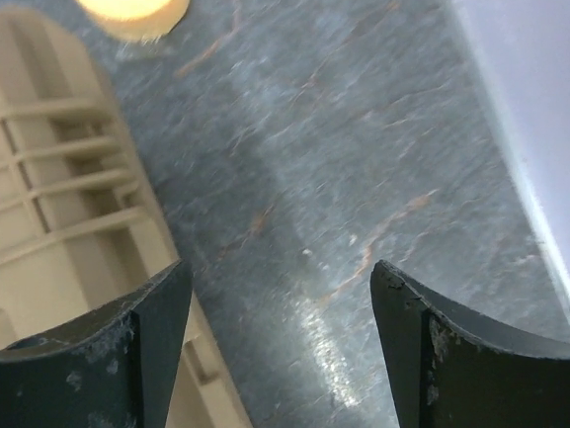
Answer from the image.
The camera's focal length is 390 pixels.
Along the camera's viewing axis, the surface at [403, 99] is 0.404 meters out.
The surface at [256, 281] sits 0.376 meters from the camera.
Of the surface at [381, 278] and the surface at [183, 127], the camera is farther from the surface at [183, 127].
The small yellow disc @ [129, 0] and the surface at [421, 57] are 0.291 meters apart.
With the surface at [101, 417] set to zero depth, the small yellow disc @ [129, 0] sits at 0.276 meters.
The surface at [491, 62] sits 0.410 meters from the camera.
The photo places the surface at [421, 57] at a depth of 0.410 meters.
The estimated distance from the surface at [183, 127] to the surface at [381, 278] is 0.302 meters.
